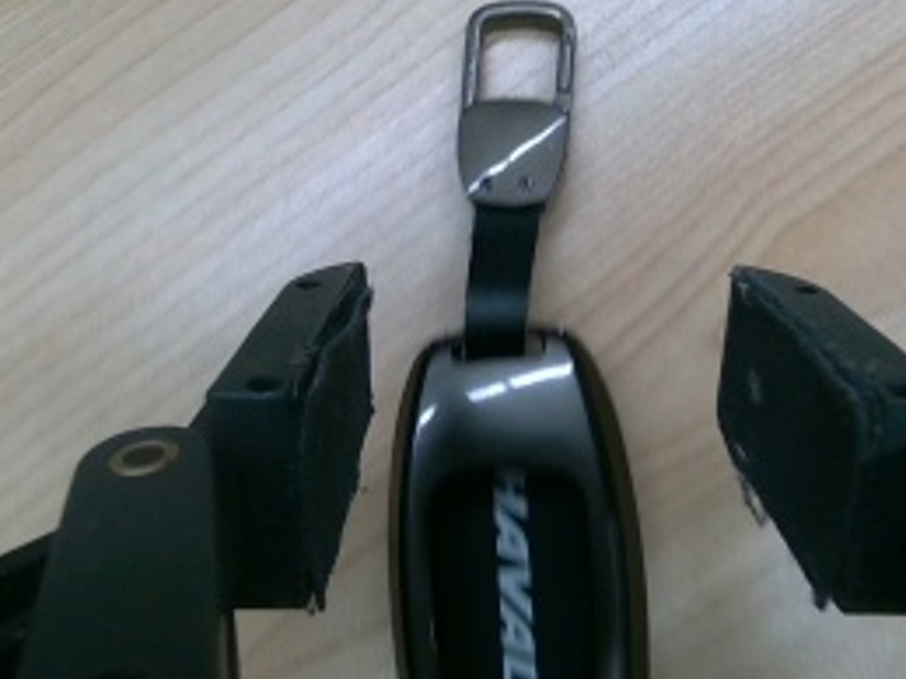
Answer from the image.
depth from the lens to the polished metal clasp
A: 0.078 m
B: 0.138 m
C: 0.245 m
B
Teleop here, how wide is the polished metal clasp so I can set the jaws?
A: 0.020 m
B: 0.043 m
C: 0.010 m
A
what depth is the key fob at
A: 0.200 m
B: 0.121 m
B
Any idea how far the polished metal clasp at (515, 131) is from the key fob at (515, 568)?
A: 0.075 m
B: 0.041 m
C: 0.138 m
A
